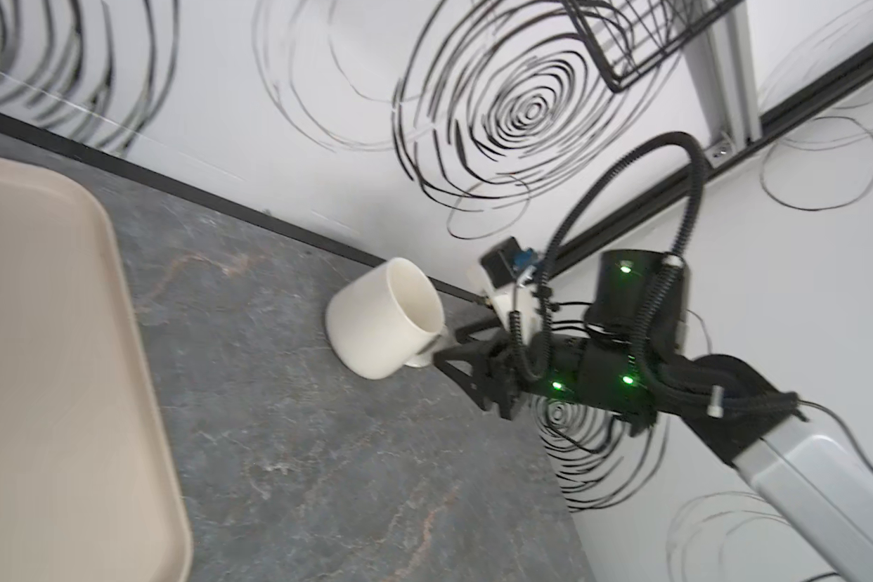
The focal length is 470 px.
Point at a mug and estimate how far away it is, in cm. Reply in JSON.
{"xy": [383, 327], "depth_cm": 42.5}
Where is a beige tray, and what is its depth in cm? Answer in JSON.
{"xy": [26, 422], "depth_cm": 24.9}
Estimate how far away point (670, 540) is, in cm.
66.4
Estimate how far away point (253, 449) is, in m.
0.35
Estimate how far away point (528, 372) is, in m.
0.42
